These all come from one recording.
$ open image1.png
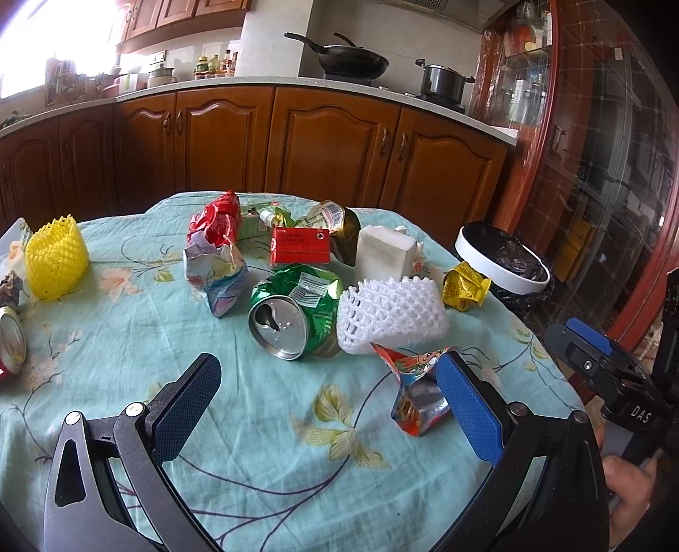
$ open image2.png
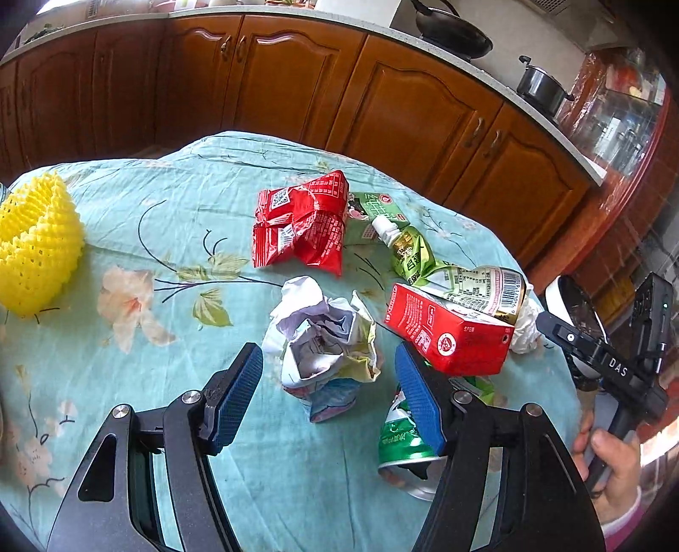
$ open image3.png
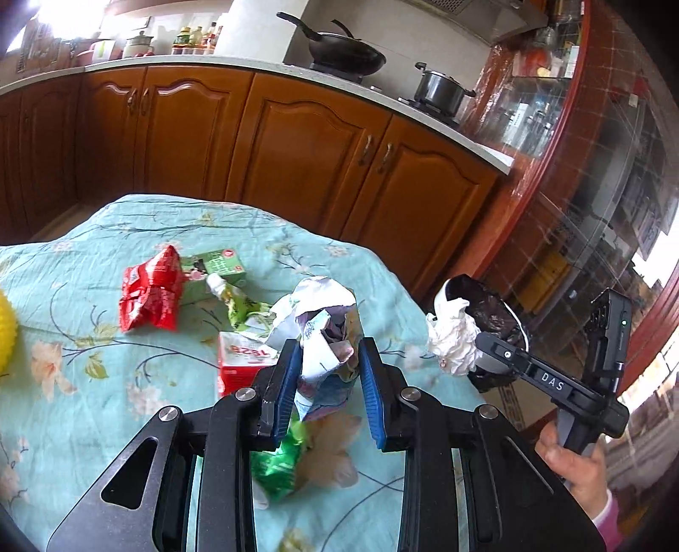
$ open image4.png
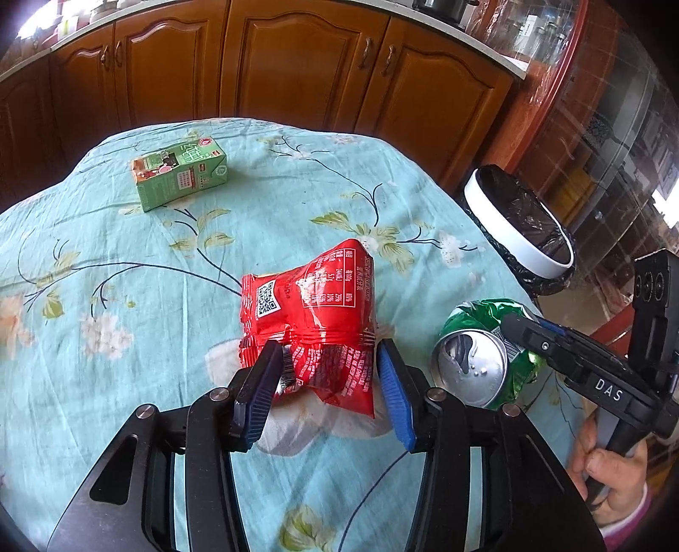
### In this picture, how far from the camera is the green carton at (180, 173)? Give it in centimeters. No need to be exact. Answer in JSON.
{"value_cm": 18}

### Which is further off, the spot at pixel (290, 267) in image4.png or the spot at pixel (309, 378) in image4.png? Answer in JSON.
{"value": "spot at pixel (290, 267) in image4.png"}

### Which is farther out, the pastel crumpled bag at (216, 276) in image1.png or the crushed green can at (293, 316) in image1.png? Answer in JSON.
{"value": "pastel crumpled bag"}

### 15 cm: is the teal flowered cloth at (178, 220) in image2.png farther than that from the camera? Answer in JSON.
{"value": true}

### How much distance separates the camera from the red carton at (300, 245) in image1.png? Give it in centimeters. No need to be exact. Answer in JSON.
{"value_cm": 22}

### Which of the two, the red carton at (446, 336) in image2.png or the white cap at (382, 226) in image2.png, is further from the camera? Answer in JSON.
{"value": "white cap"}

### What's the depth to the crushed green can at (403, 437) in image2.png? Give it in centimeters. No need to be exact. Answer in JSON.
{"value_cm": 11}

